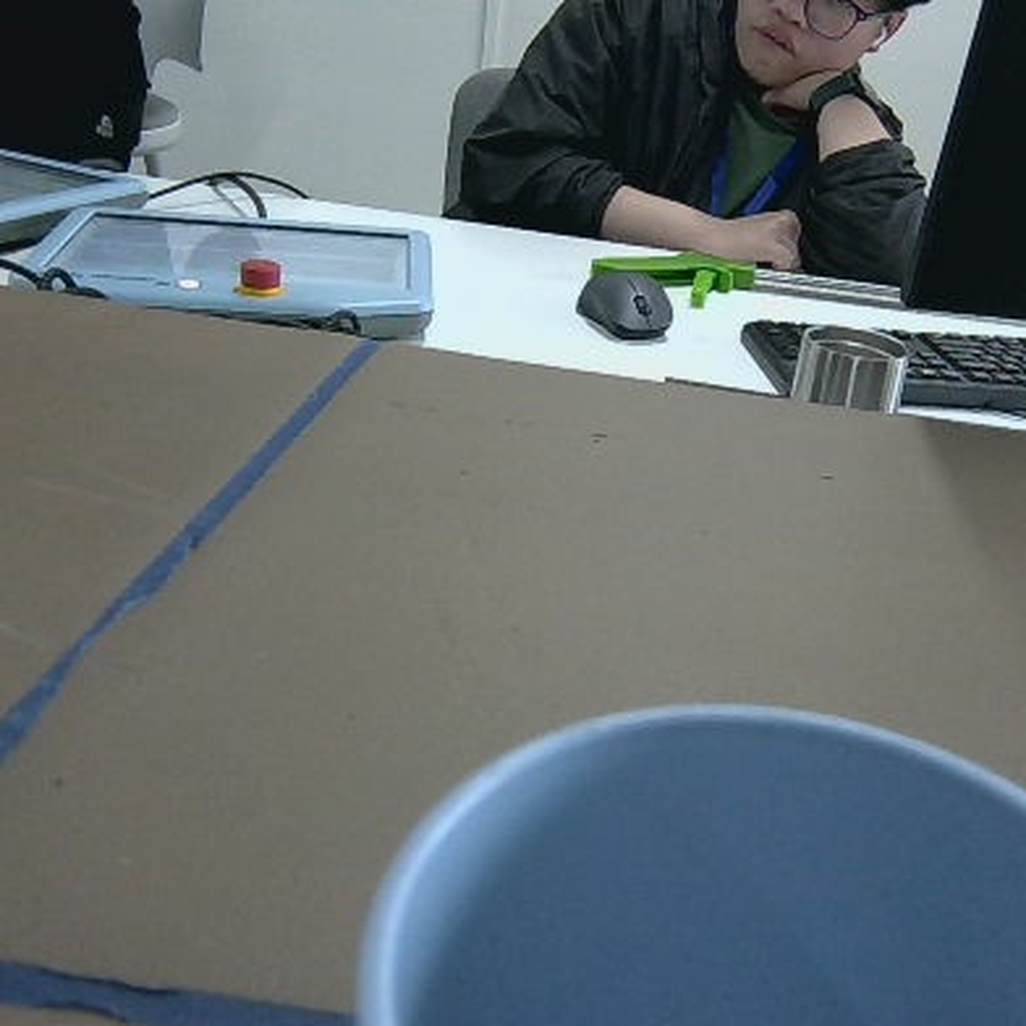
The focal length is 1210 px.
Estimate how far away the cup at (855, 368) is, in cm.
63.3
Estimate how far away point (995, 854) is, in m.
0.156
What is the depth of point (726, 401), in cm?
59.9
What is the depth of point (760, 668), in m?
0.385
